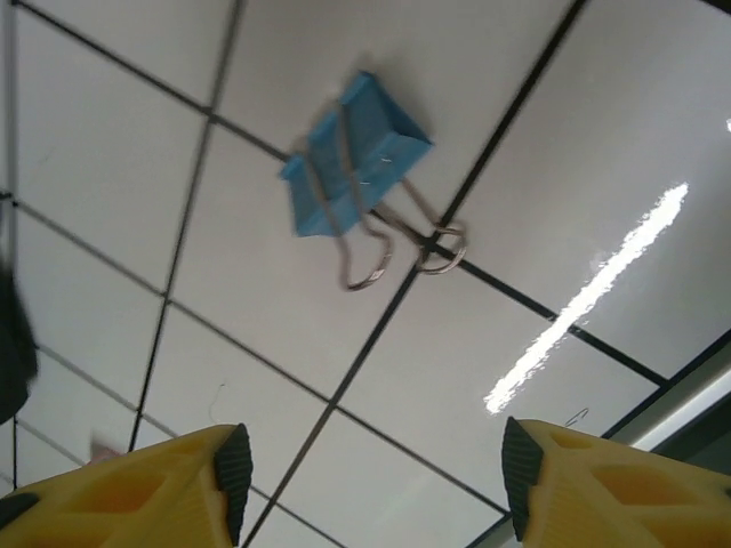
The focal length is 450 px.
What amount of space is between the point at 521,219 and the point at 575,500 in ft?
0.357

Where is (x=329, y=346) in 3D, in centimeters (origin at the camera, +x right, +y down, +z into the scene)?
(-1.6, 3.1, 20.7)

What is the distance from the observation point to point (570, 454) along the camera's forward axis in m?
0.073

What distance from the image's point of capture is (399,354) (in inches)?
7.72

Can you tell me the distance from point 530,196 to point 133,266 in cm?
19.0

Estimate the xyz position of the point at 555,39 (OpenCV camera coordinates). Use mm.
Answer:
(56, -70, 130)

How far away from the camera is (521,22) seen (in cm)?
13.1

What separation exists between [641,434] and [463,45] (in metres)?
0.157

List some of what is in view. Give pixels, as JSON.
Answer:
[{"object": "teal wire-handled clip", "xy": [354, 171]}]

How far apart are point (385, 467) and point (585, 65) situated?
19.4cm

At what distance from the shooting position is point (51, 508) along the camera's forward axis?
0.061m

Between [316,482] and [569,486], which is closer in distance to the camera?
[569,486]

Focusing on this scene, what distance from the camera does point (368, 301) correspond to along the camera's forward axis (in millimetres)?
190

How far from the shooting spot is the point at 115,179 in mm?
207

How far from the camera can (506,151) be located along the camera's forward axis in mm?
147

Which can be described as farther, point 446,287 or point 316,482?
point 316,482

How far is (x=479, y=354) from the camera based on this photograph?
7.21 inches

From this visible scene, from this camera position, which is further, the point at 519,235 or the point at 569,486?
the point at 519,235
